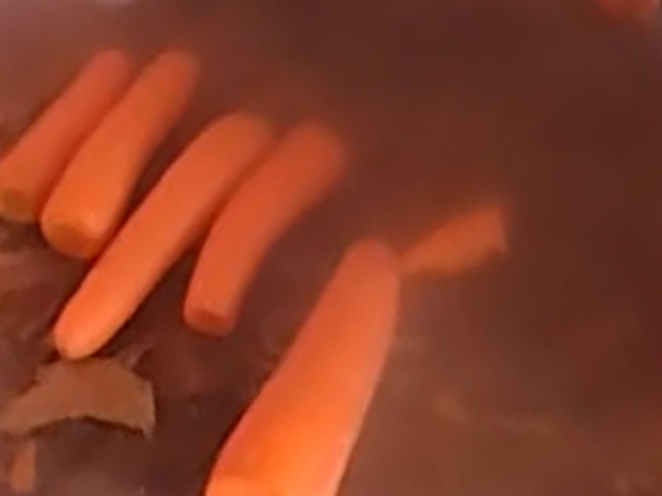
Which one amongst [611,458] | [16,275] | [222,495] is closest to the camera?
[222,495]

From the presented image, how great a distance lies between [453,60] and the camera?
99.2 cm

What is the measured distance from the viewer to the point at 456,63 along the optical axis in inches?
39.02

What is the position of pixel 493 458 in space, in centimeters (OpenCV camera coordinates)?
(7.7, 10.0, 67.1)

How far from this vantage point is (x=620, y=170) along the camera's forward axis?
830mm

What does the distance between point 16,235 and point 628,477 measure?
359 millimetres

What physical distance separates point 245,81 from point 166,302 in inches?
9.17

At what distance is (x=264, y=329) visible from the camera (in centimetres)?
72.7

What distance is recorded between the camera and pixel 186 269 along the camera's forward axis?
743 mm

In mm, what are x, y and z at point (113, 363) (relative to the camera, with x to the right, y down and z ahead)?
(-110, 59, 712)

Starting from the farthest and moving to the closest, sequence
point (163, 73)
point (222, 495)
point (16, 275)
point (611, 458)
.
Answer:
point (163, 73), point (16, 275), point (611, 458), point (222, 495)

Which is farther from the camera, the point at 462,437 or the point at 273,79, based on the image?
the point at 273,79

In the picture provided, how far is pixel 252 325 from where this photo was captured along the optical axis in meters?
0.73

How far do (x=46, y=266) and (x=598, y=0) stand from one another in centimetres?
45.2

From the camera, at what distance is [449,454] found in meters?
0.67

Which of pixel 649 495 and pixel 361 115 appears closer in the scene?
pixel 649 495

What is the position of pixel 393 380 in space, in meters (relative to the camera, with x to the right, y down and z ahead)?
(0.031, 0.066, 0.699)

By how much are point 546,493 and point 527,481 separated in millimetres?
10

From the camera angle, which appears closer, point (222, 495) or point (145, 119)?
point (222, 495)

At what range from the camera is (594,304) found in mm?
755

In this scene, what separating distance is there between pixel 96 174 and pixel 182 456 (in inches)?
7.40

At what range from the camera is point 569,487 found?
0.66 m

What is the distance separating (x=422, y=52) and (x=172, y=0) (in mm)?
178
